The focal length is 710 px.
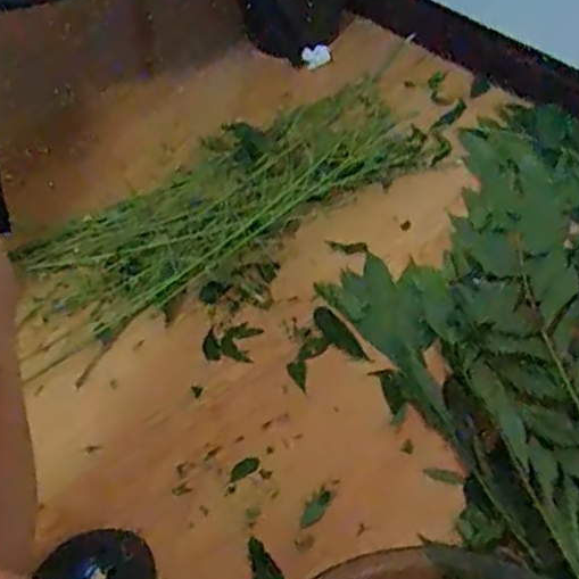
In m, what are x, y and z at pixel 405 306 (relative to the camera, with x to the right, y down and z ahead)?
(0.145, 0.021, 0.878)

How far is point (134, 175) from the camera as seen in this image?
1.144 m

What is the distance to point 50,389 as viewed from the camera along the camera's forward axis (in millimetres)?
835

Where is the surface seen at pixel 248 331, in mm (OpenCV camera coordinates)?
(-51, 52, 877)

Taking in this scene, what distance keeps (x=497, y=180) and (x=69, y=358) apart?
0.624m

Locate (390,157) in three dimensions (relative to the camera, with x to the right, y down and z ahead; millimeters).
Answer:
(142, -185, 996)

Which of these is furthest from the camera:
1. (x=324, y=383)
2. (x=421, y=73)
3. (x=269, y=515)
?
(x=421, y=73)

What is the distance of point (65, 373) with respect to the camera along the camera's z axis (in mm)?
849

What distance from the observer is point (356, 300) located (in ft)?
2.934

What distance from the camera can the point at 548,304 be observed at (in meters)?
0.841

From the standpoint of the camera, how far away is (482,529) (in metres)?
0.700

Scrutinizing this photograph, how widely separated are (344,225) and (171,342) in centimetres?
28.0

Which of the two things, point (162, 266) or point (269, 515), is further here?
point (162, 266)

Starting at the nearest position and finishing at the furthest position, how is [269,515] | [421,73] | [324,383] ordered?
1. [269,515]
2. [324,383]
3. [421,73]

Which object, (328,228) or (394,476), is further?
(328,228)

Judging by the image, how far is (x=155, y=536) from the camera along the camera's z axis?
28.29 inches

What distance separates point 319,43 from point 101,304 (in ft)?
1.773

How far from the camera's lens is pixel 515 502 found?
27.92 inches

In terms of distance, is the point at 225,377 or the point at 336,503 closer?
the point at 336,503

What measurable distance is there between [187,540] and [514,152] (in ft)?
2.292

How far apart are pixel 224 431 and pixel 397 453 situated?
0.196 m

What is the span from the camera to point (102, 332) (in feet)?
2.887

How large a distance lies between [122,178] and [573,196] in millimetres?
676
